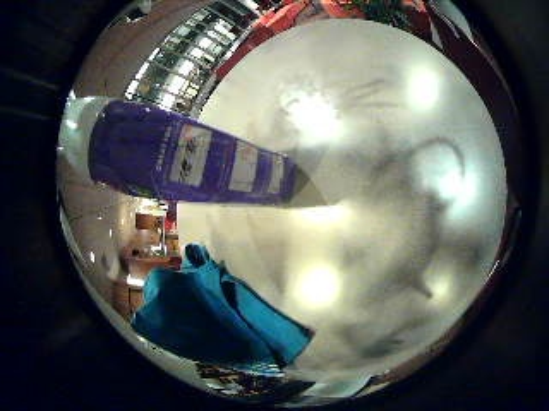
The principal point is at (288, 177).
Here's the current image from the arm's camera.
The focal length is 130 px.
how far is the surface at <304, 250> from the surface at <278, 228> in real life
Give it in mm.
about 33 millimetres
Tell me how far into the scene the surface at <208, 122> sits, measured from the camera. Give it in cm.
about 36.5 centimetres
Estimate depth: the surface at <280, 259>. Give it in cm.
about 11.0 centimetres
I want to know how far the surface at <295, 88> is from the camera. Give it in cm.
about 14.6 centimetres
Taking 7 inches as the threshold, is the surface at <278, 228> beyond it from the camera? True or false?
false
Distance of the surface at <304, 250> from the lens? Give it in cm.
about 9.9 centimetres
